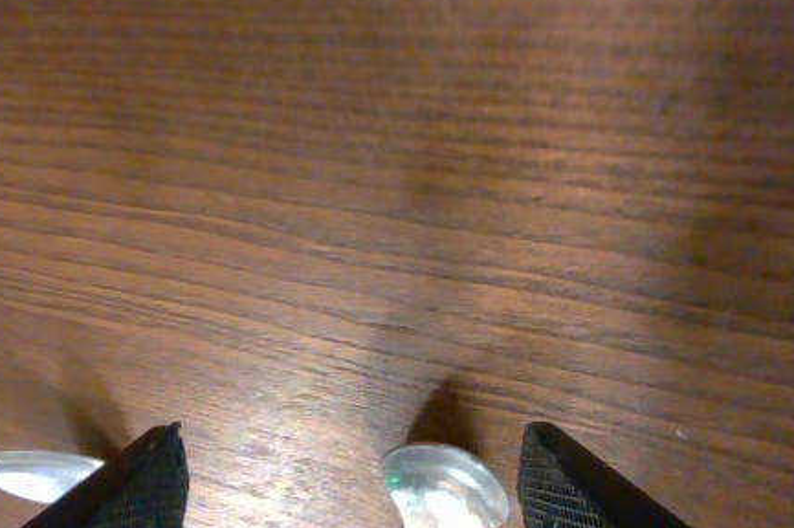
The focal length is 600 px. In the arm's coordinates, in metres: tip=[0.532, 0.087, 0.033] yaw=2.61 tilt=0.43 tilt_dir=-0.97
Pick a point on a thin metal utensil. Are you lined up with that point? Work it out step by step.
Thin metal utensil: at (448, 492)
Spot straight below the gripper: (415, 364)
Error right in the image ≈ 0.010 m
Error up in the image ≈ -0.024 m
Image right, in the arm's axes = (cos(yaw), sin(yaw)) = (cos(2.61), sin(2.61)) = (-0.862, 0.507)
Image up, in the arm's axes = (-sin(yaw), cos(yaw)) = (-0.507, -0.862)
Move = error right × image right + error up × image up = 0.010 × (-0.862, 0.507) + (-0.024) × (-0.507, -0.862) = (0.004, 0.026) m
Target = tip + move = (0.532, 0.087) + (0.004, 0.026) = (0.536, 0.113) m
Length of the move = √(0.004² + 0.026²) = 0.026 m
Lined up (within 0.02 m)? 0.026 ≥ 0.02, so no
